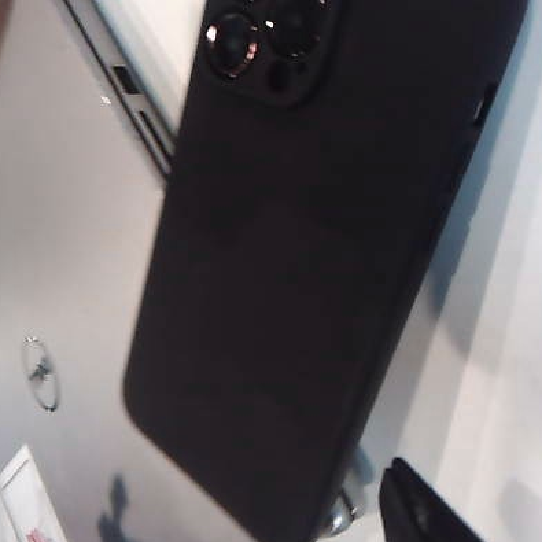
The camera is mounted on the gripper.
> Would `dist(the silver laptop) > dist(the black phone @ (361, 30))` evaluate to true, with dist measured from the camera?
yes
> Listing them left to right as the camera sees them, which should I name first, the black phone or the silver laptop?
the silver laptop
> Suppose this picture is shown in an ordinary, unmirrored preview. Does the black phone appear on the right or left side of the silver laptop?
right
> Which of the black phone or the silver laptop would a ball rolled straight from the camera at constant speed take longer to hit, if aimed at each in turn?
the silver laptop
